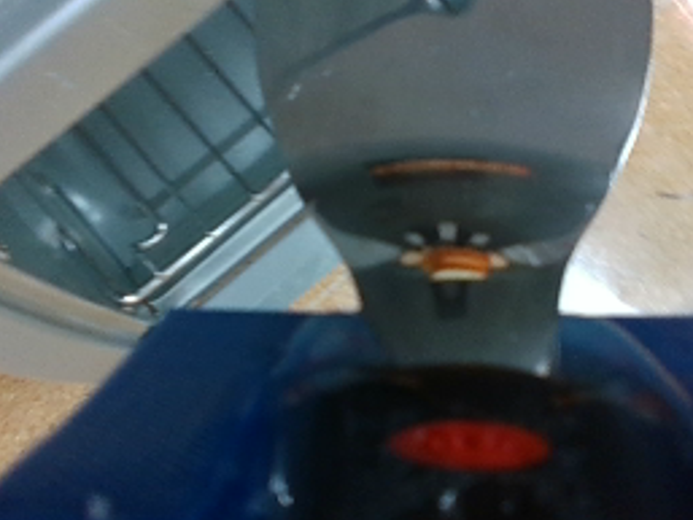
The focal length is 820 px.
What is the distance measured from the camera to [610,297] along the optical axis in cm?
39.5

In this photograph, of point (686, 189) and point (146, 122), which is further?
point (686, 189)

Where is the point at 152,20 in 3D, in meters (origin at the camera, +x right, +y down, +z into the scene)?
(-0.039, -0.049, 0.167)

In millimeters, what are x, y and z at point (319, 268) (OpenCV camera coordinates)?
(-11, 3, 329)

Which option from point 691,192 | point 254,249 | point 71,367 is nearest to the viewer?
point 71,367

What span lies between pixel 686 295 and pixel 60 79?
324 millimetres

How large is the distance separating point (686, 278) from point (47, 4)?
331 mm

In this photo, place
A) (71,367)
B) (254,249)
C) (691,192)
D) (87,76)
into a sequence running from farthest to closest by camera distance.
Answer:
1. (691,192)
2. (254,249)
3. (71,367)
4. (87,76)

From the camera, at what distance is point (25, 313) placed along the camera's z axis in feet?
0.69

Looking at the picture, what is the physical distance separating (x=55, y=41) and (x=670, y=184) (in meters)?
0.32

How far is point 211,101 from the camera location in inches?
10.57

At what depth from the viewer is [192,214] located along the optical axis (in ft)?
0.88

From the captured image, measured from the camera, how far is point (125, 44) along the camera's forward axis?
16.7cm

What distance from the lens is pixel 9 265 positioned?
19.7cm

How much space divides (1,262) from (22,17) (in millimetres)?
63

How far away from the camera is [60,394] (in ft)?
1.28

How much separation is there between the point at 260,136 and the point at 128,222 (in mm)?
51

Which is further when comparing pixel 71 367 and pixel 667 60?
pixel 667 60

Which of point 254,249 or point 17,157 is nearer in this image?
point 17,157

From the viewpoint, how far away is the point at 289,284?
0.33 m

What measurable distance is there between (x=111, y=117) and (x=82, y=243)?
42 millimetres

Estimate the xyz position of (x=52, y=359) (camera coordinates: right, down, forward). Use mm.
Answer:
(-81, 28, 232)

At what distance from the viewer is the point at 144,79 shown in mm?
268
